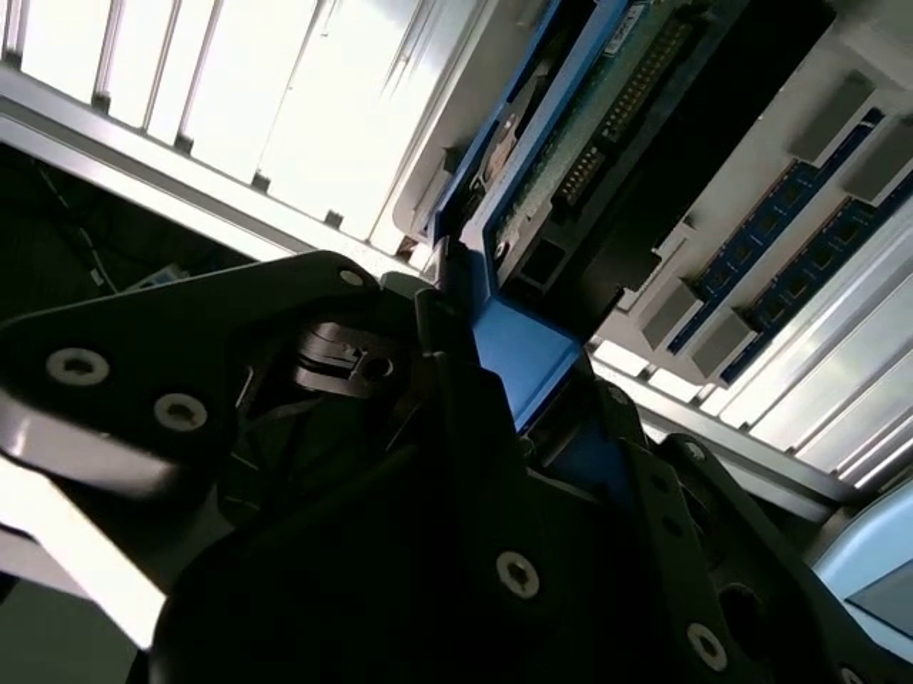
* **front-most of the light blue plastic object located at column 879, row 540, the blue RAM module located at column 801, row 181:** The blue RAM module.
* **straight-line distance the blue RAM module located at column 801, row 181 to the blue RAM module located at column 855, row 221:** 4 centimeters.
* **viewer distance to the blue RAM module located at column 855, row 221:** 26 centimeters.
